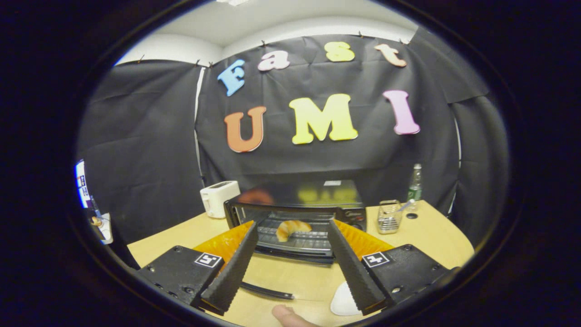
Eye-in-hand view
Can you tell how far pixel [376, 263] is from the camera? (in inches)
The depth is 2.4 in.
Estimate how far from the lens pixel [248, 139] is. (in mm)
903 mm from the camera.
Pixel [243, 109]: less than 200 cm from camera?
Yes.
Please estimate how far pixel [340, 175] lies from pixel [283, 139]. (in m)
Looks like 0.403 m.
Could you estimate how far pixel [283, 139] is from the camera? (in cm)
The depth is 83.9 cm.
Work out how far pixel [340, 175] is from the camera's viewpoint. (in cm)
75.6 cm from the camera.
